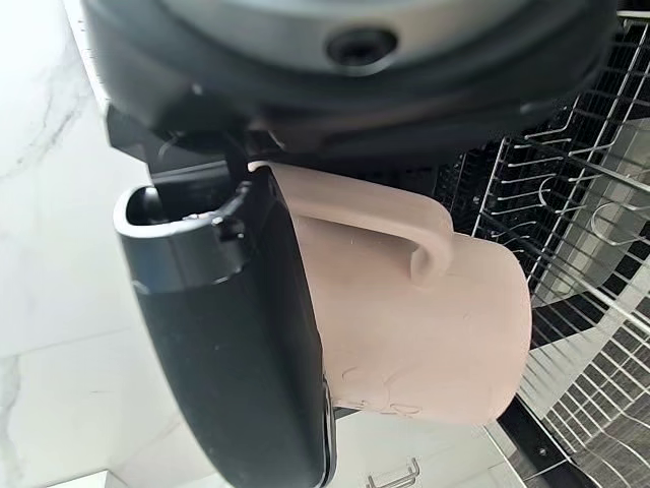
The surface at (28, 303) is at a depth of 0.579 meters.
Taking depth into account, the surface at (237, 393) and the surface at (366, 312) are 0.049 meters apart.
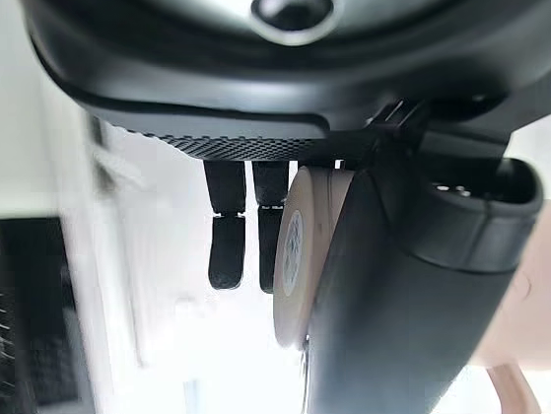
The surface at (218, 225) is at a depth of 0.155 meters.
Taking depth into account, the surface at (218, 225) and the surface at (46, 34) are 0.111 meters apart.
